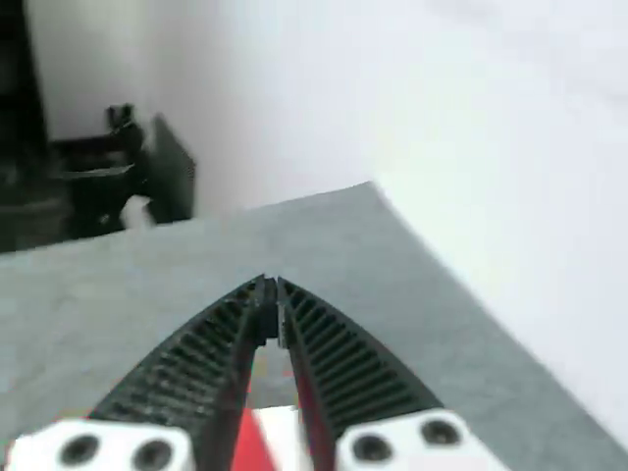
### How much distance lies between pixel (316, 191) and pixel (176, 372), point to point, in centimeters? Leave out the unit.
54.5

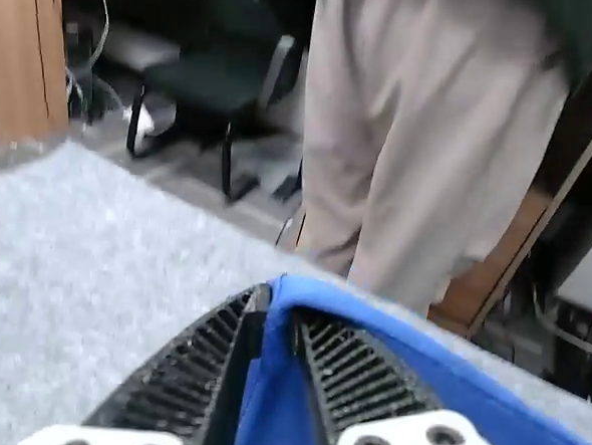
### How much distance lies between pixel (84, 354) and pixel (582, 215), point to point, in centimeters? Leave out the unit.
146.4

